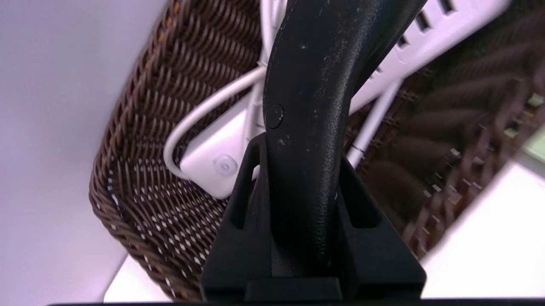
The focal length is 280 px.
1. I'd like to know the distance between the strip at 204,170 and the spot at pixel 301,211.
Approximately 5.3 inches
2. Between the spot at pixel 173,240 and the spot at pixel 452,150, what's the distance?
Approximately 7.2 inches
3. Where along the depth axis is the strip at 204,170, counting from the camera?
Approximately 8.2 inches
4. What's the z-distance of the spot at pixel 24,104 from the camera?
Approximately 6.2 inches
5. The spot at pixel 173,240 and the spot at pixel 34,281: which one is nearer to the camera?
The spot at pixel 173,240
